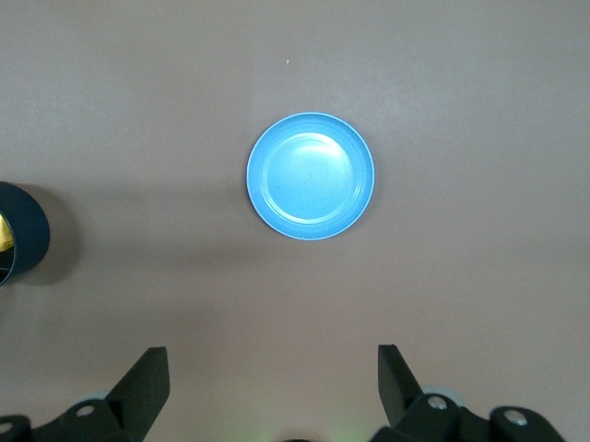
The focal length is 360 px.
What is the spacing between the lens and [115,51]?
535 mm

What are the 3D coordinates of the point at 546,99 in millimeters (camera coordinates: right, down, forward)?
(388, -191, 550)

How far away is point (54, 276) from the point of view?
0.61m

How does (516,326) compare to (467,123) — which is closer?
(467,123)

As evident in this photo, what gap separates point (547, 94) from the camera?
0.55 m

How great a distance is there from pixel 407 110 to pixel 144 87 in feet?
1.34

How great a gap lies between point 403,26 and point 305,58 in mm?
153

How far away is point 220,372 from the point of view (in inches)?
25.32

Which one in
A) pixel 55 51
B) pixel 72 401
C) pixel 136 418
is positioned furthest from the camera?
pixel 72 401

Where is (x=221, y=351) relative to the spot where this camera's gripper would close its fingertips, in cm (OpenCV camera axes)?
(-12.4, 17.1, 47.1)

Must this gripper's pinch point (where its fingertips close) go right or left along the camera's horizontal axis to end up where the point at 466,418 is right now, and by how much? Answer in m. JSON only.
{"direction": "right", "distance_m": 0.059}

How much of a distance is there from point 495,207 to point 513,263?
0.346 ft

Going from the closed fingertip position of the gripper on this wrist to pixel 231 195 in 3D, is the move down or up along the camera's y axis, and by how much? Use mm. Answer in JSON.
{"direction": "up", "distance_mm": 103}

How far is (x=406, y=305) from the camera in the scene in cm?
61.9

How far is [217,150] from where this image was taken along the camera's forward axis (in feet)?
1.85

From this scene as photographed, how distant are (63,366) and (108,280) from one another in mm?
192

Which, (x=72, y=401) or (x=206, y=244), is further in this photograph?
(x=72, y=401)

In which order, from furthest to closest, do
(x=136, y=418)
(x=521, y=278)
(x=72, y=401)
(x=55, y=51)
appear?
(x=72, y=401) → (x=521, y=278) → (x=55, y=51) → (x=136, y=418)

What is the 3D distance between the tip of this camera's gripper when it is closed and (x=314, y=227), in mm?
421

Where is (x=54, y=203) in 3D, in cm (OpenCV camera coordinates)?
(-39.9, -3.1, 58.2)

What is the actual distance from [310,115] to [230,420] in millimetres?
566

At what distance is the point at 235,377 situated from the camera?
645mm

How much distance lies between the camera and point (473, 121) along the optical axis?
55.7cm

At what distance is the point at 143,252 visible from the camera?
599 millimetres

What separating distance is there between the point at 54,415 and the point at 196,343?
0.31 metres

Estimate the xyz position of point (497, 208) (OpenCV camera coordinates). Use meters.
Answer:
(0.331, -0.023, 0.585)

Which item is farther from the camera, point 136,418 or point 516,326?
point 516,326
